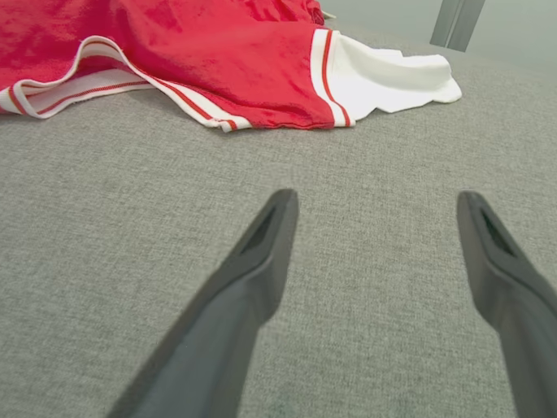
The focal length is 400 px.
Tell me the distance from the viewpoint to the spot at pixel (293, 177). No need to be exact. 23 cm
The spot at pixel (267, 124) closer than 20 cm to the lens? no
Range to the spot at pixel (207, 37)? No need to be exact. 29 cm
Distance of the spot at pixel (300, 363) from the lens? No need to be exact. 17 cm
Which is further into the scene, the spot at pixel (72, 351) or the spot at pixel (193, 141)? the spot at pixel (193, 141)
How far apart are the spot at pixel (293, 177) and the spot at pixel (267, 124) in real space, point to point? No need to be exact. 5 cm
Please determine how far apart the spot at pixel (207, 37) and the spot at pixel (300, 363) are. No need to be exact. 23 cm
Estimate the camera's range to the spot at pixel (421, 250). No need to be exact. 20 cm
